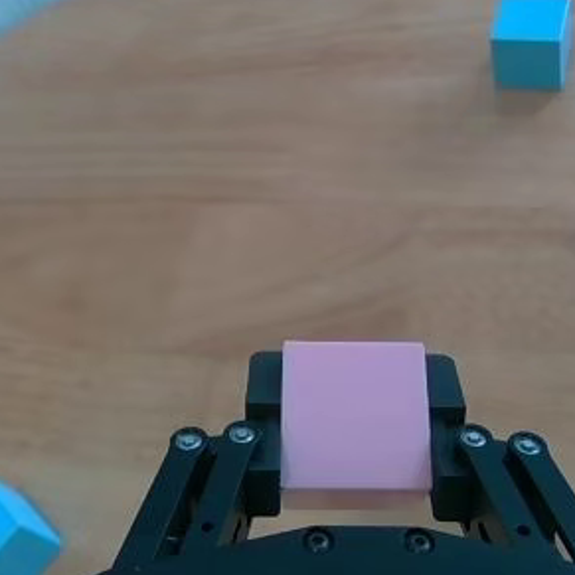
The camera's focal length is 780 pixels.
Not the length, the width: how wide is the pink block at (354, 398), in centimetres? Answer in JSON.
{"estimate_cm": 3}
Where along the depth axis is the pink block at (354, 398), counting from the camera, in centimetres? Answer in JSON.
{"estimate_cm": 15}
